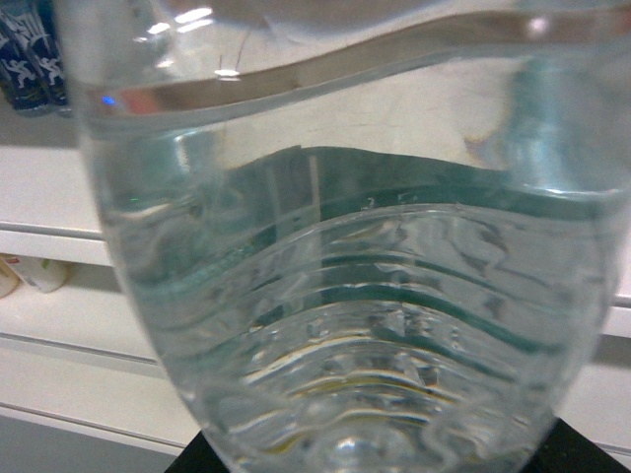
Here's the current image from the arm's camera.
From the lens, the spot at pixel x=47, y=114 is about 58 cm away.
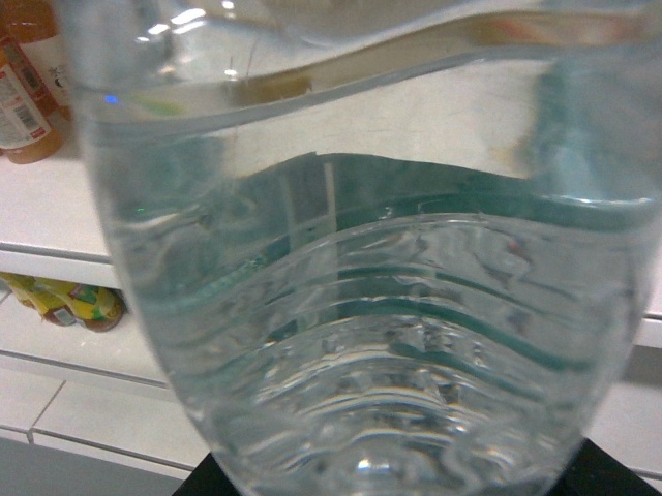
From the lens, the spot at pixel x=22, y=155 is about 49 cm away.
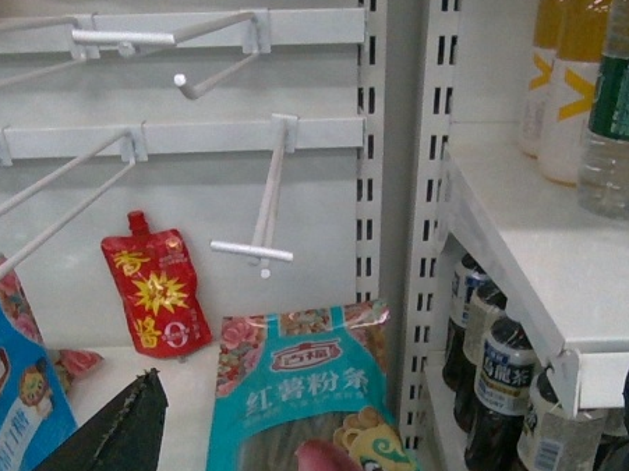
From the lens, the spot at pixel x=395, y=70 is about 58 cm away.
